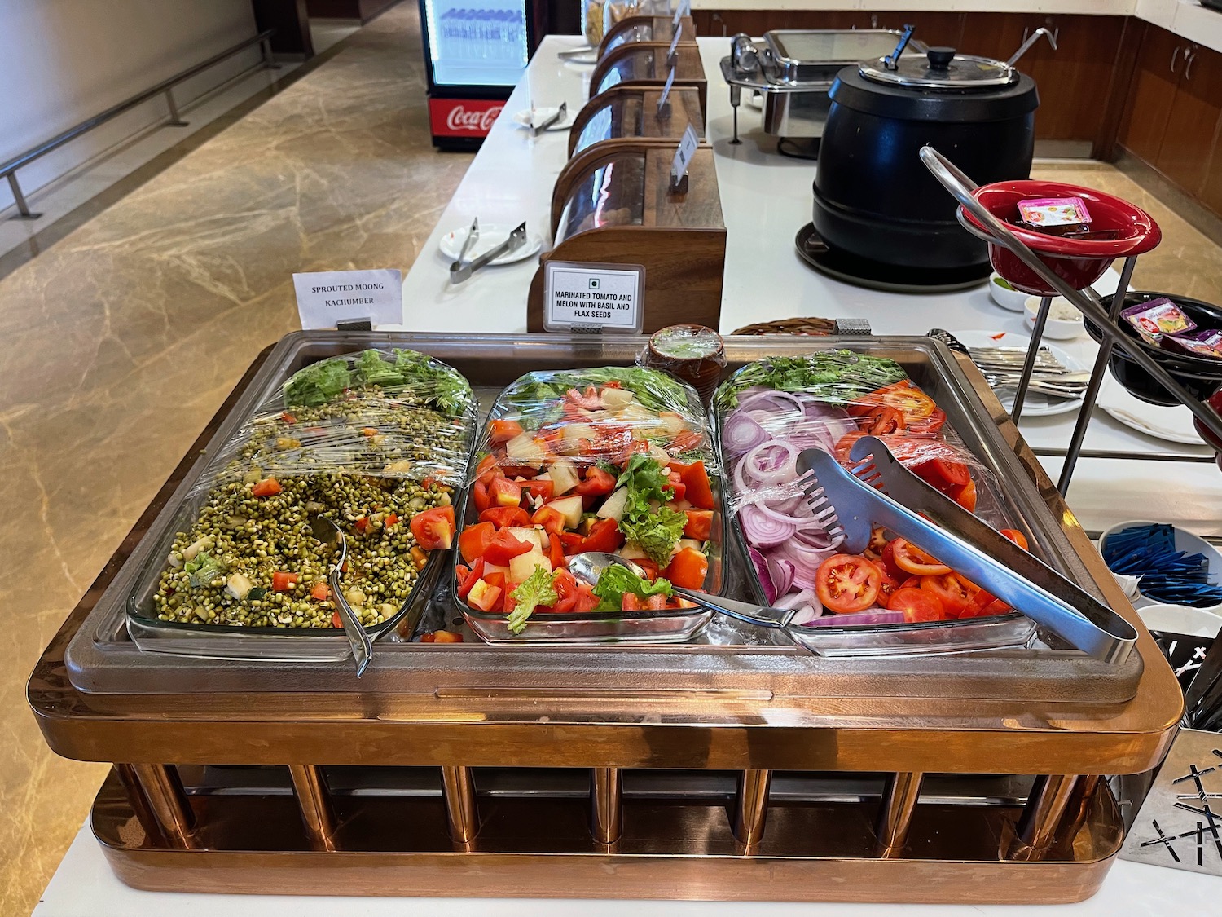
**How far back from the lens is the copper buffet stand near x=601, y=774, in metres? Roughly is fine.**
0.73 m.

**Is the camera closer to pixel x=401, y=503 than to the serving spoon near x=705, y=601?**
No.

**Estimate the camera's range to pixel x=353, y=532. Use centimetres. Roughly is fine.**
84 cm.

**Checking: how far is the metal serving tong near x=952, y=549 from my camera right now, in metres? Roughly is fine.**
0.71 m.

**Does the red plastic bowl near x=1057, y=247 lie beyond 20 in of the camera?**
Yes.

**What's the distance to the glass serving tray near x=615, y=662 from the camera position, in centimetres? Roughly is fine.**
71 cm.

